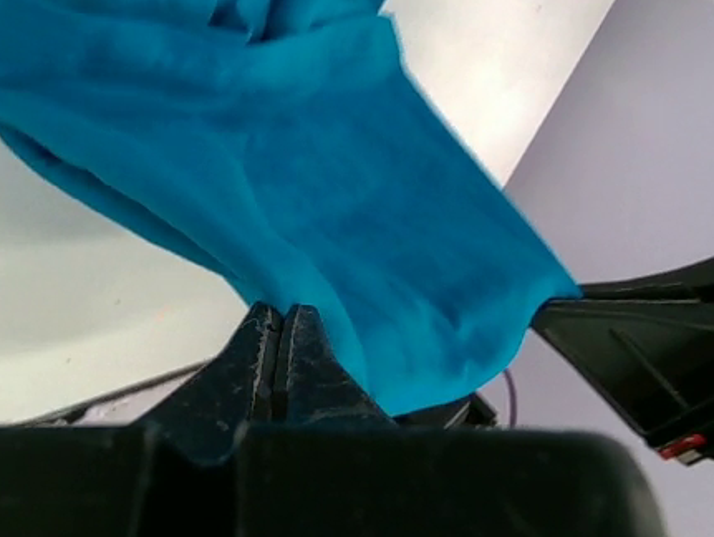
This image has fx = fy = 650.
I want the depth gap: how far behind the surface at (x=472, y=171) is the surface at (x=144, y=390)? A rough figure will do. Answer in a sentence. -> Depth difference is 10 cm.
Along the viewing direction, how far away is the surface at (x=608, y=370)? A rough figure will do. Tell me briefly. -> Roughly 30 cm.
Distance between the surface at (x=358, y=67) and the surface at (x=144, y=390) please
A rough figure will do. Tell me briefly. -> Roughly 23 cm.
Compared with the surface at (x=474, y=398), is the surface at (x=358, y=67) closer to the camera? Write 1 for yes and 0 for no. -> 1
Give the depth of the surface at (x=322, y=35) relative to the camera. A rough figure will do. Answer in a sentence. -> The surface at (x=322, y=35) sits about 29 cm away.
